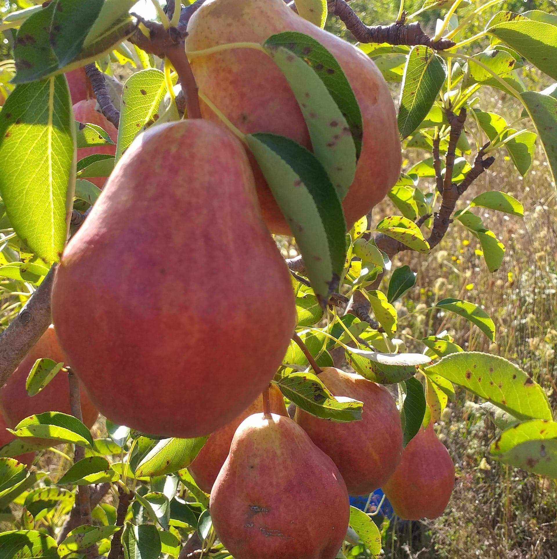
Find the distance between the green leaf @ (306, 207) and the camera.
290 mm.
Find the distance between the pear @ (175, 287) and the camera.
267 mm.
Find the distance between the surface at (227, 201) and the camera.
289 mm.
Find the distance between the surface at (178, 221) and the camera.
276 mm.
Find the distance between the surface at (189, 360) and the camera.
269 mm.
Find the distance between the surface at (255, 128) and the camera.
311 mm.
